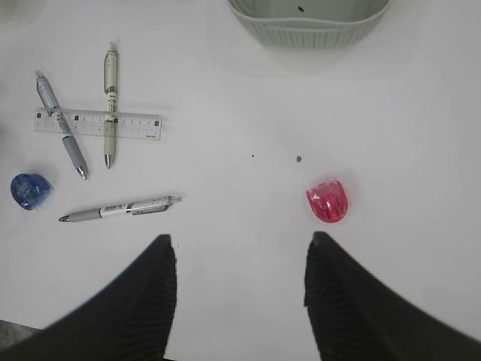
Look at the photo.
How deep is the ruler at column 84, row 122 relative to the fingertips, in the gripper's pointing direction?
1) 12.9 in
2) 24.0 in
1) 12.9 in
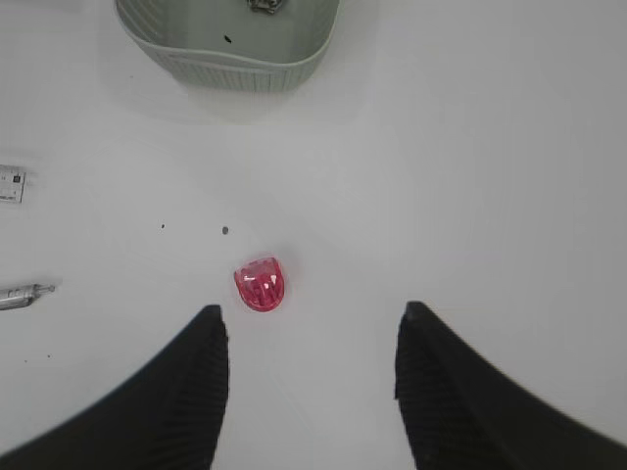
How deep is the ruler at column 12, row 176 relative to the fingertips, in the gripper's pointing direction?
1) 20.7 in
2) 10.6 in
2) 10.6 in
